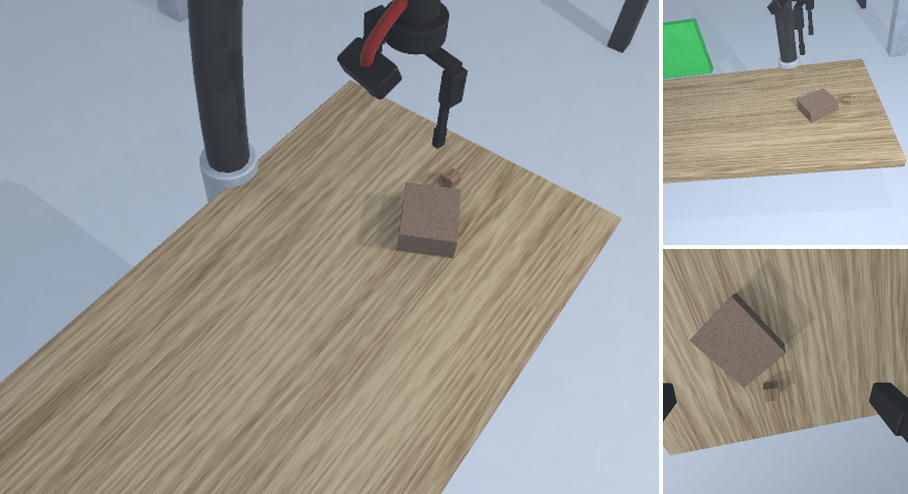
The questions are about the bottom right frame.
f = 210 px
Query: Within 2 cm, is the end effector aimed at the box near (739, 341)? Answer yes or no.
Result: No.
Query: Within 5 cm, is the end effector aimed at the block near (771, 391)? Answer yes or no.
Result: No.
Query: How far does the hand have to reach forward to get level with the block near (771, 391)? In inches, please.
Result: 6.9
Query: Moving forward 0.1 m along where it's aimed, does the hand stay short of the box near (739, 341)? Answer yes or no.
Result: Yes.
